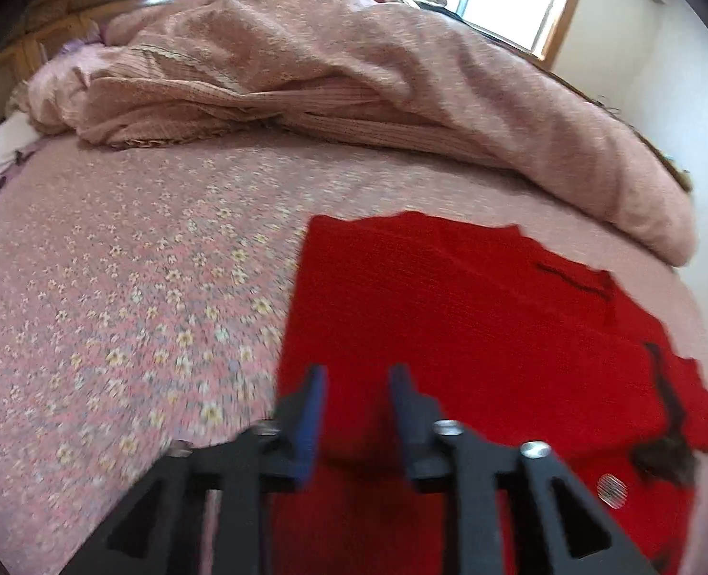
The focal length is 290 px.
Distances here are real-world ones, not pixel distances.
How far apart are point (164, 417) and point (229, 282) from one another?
0.291 ft

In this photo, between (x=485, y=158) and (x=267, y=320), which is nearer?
(x=267, y=320)

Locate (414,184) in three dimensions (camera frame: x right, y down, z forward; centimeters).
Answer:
(5.8, -10.0, 26.9)

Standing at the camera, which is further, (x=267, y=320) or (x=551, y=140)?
(x=551, y=140)

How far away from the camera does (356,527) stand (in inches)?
3.47

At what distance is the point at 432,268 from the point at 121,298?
19.7 centimetres

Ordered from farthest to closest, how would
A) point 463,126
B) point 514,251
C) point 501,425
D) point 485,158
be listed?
point 485,158, point 463,126, point 514,251, point 501,425

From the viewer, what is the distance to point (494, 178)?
32.3cm

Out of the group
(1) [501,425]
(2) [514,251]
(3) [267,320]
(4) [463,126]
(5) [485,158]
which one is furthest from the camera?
(5) [485,158]

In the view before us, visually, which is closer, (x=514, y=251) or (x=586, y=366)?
(x=586, y=366)

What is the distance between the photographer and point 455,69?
23.0 centimetres

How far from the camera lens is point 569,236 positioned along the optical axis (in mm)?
289

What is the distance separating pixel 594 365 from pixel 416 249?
0.147 m

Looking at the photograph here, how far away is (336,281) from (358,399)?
69 mm

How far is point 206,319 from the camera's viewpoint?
0.150 meters

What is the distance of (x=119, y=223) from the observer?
18.1cm

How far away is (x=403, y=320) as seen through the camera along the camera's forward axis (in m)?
0.151

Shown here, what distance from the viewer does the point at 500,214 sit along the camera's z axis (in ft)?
0.896

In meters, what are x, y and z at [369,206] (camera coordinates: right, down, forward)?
(0.012, -0.066, 0.234)

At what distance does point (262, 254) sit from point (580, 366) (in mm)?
220

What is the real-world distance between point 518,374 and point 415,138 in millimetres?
262

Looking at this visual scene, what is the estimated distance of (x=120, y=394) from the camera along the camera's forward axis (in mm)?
109

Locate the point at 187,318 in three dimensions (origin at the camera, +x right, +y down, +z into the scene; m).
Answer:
(-0.095, 0.017, 0.147)
